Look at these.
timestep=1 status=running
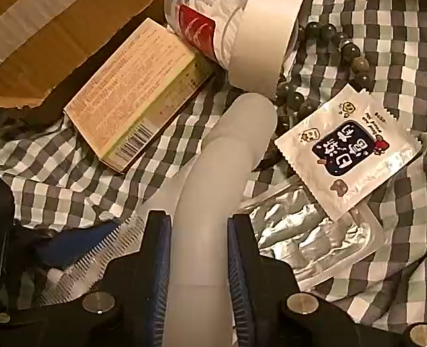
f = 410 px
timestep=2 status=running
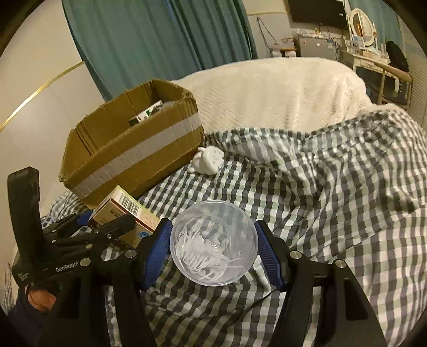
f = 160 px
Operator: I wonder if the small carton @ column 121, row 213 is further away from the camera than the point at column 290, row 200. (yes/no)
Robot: No.
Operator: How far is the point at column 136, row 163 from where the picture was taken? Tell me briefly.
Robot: About 0.254 m.
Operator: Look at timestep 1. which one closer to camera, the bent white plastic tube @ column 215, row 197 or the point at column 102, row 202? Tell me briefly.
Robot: The bent white plastic tube @ column 215, row 197 is closer.
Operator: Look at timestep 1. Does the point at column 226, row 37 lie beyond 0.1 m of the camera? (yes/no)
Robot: Yes.
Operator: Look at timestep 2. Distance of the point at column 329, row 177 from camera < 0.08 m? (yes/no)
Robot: No.
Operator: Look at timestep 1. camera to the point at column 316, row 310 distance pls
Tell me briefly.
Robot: Roughly 0.080 m.
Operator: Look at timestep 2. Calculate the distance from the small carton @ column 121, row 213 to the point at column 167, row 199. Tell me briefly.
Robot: Roughly 0.126 m in a straight line.
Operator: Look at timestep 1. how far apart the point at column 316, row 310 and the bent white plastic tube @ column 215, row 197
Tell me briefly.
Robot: That's roughly 0.060 m.
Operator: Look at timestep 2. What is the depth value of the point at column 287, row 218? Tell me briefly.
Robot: That's 0.203 m.
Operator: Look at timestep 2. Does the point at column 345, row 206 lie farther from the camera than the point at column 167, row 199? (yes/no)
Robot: No.
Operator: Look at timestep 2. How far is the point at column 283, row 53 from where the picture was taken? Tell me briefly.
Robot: Its depth is about 1.218 m.
